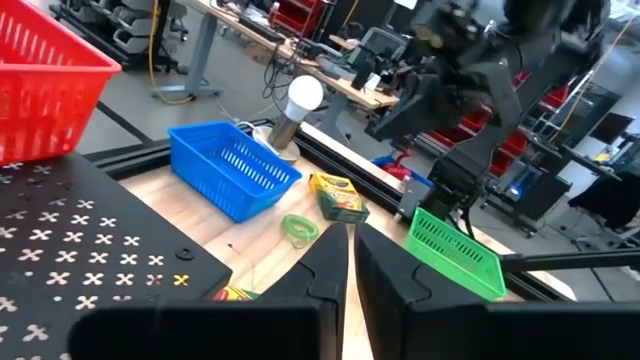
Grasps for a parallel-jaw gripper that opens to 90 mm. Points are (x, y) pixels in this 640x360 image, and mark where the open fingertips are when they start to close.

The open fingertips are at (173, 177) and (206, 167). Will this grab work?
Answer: Yes

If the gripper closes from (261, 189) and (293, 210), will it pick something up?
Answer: Yes

